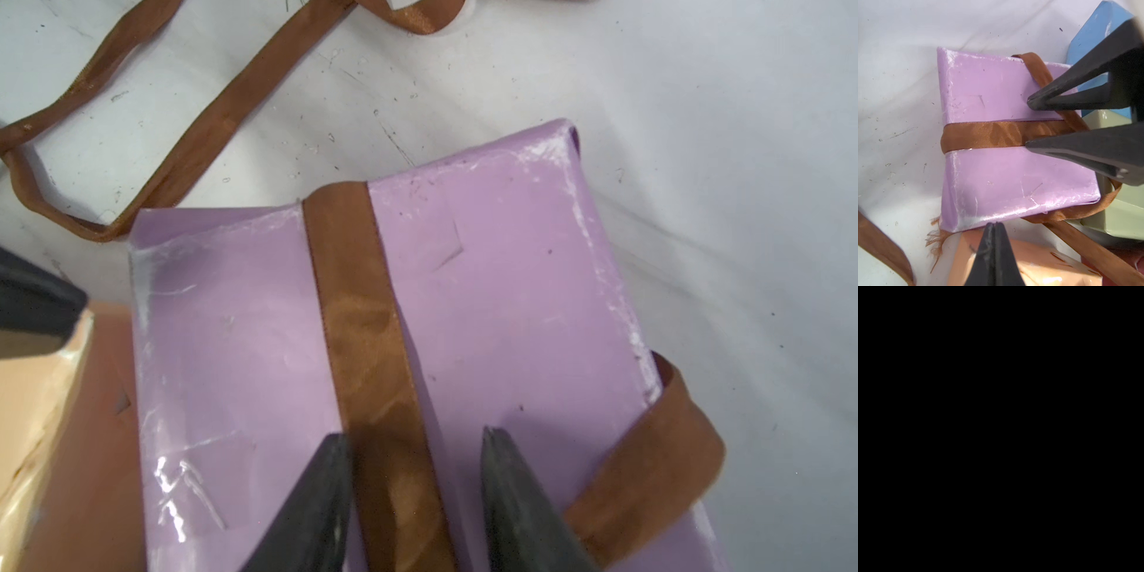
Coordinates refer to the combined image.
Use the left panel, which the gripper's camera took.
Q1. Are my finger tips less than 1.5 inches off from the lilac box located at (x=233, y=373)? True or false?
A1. False.

